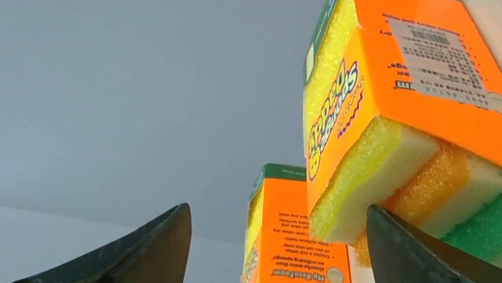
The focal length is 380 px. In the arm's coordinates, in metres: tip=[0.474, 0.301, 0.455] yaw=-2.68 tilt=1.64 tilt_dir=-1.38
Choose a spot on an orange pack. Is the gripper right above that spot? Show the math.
Orange pack: at (419, 66)
Going straight down, the gripper lands at: (332, 226)
Offset right in the picture ≈ 0.062 m
Offset up in the picture ≈ 0.028 m
Picture right, in the arm's axes = (cos(yaw), sin(yaw)) = (cos(-2.68), sin(-2.68)) = (-0.895, -0.445)
Picture up, in the arm's axes = (-sin(yaw), cos(yaw)) = (0.445, -0.895)
Move = offset right · picture right + offset up · picture up = 0.062 · (-0.895, -0.445) + 0.028 · (0.445, -0.895) = (-0.043, -0.053) m
Target = tip + move = (0.474, 0.301) + (-0.043, -0.053) = (0.431, 0.248) m
Distance to move = √((-0.043)² + (-0.053)²) = 0.068 m
Lined up (within 0.02 m)? 0.068 ≥ 0.02, so no
